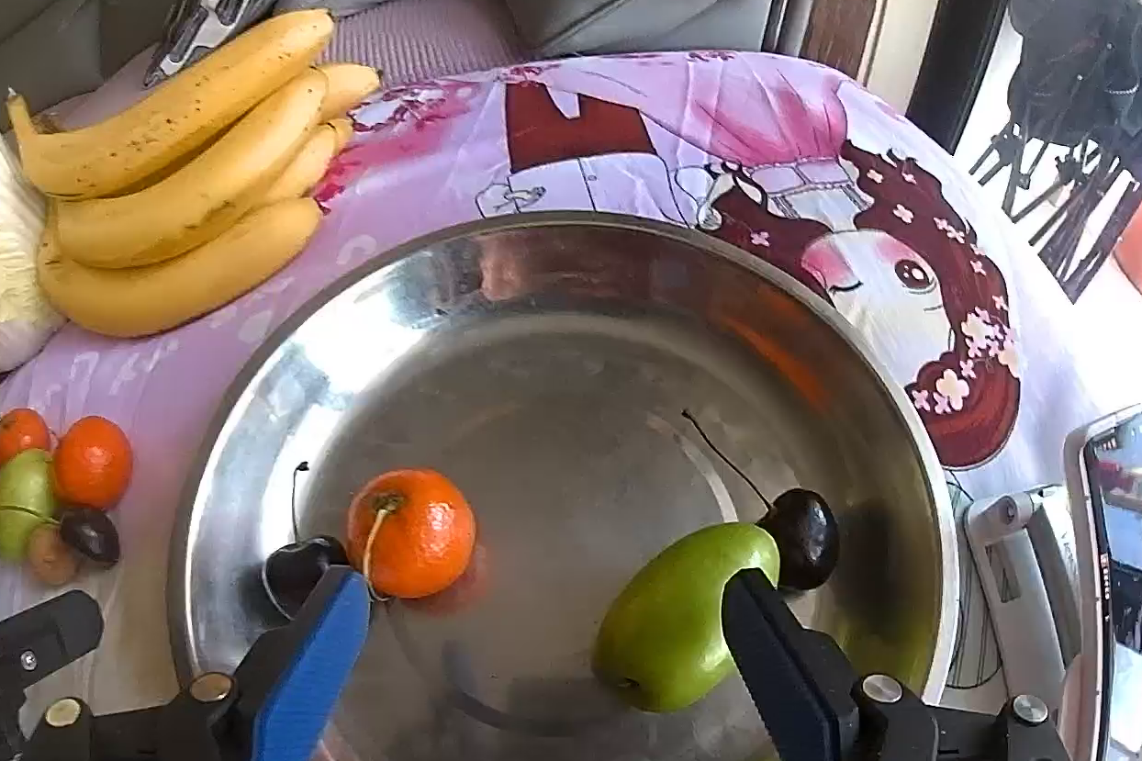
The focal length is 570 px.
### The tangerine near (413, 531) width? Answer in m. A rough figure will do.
0.04 m

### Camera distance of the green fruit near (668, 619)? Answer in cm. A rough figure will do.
13 cm

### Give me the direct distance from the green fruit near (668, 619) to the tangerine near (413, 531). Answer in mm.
70 mm

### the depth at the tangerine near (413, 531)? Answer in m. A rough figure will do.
0.15 m

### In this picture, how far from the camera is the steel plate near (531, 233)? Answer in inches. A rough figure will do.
8 in

